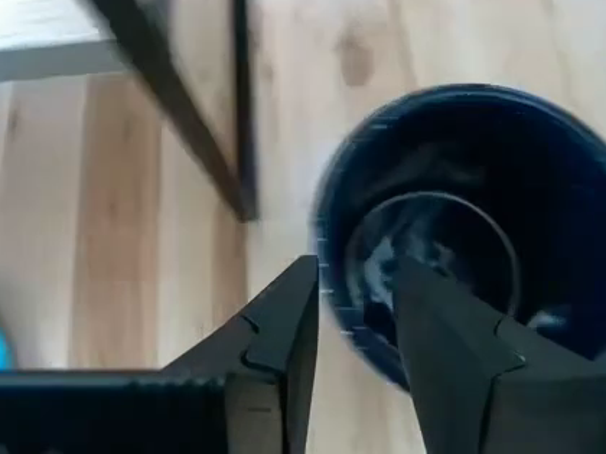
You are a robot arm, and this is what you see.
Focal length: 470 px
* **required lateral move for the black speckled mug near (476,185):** Right
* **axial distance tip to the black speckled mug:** 9.5 cm
